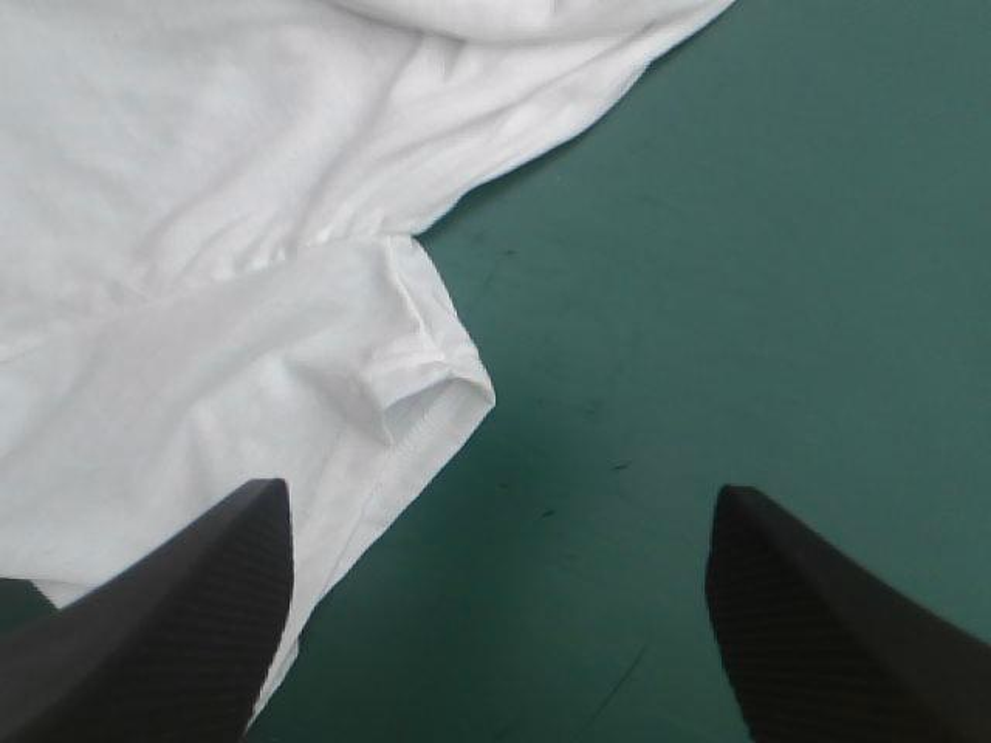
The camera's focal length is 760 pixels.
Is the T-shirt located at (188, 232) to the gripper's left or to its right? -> left
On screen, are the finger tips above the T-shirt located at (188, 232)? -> no
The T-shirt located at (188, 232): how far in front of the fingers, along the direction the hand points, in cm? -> ~17.0 centimeters
